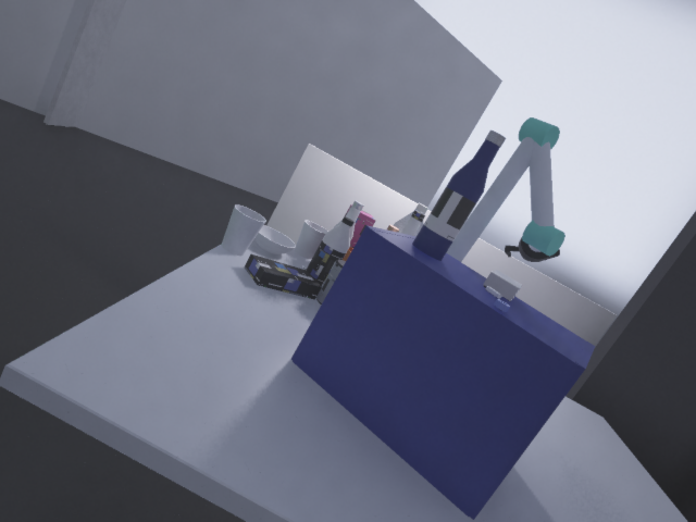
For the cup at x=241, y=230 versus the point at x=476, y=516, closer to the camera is the point at x=476, y=516.
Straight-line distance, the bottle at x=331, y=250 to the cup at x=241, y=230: 9 inches.
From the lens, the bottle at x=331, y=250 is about 50 inches away.
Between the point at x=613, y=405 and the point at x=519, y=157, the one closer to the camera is the point at x=519, y=157.
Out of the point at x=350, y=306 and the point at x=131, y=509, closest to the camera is the point at x=350, y=306.
